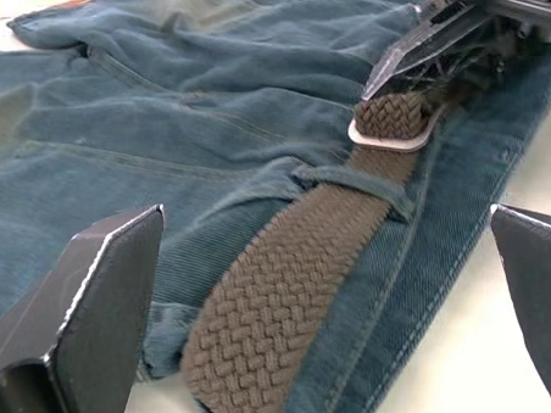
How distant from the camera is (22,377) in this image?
0.06m

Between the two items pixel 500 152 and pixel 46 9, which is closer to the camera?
pixel 500 152

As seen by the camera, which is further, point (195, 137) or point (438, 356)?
point (195, 137)

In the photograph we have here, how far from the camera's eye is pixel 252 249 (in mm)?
173

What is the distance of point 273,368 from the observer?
14.0cm

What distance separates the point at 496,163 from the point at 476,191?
0.073ft

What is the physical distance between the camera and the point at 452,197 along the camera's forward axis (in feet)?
0.67

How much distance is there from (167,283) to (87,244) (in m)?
0.11

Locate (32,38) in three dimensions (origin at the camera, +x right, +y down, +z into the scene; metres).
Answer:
(-0.218, -0.151, 0.431)

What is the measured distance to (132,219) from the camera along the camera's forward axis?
90mm

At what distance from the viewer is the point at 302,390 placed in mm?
139

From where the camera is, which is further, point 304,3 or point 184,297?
point 304,3

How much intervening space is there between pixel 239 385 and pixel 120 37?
0.32 m

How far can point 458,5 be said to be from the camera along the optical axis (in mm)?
240

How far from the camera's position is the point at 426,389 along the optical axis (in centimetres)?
15.3

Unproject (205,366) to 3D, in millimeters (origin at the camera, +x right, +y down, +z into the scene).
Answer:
(-21, 48, 145)

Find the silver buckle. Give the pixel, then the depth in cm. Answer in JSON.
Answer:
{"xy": [388, 144], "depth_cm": 23.2}

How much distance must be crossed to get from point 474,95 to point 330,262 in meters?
0.14
